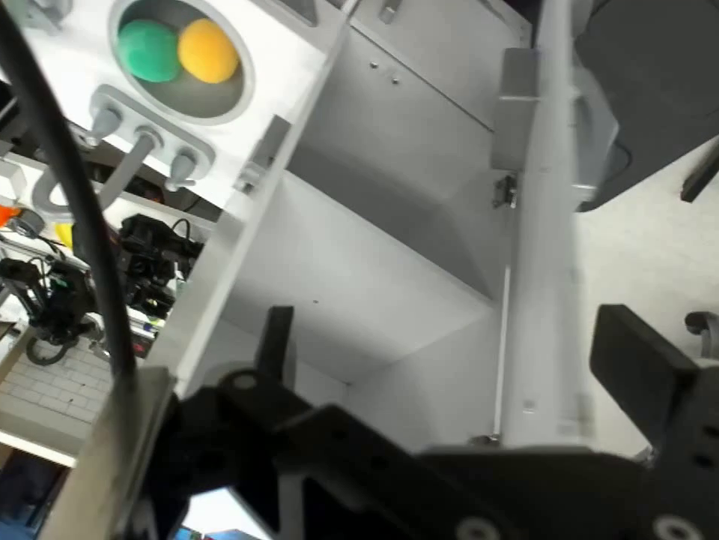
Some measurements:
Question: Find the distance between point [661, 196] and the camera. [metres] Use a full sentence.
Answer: The distance from the camera to point [661, 196] is 1.62m.

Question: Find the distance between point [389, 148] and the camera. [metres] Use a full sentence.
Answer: The distance from the camera to point [389, 148] is 0.72m.

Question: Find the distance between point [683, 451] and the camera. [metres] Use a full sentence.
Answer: The distance from the camera to point [683, 451] is 0.09m.

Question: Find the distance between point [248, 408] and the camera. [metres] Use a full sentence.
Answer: The distance from the camera to point [248, 408] is 0.11m.

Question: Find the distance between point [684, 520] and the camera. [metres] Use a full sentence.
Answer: The distance from the camera to point [684, 520] is 0.07m.

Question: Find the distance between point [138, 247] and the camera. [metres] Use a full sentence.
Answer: The distance from the camera to point [138, 247] is 1.20m.

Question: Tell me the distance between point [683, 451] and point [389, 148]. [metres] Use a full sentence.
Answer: The Euclidean distance from point [683, 451] to point [389, 148] measures 0.66m.

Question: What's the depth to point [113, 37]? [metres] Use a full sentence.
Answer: Point [113, 37] sits 0.59m from the camera.

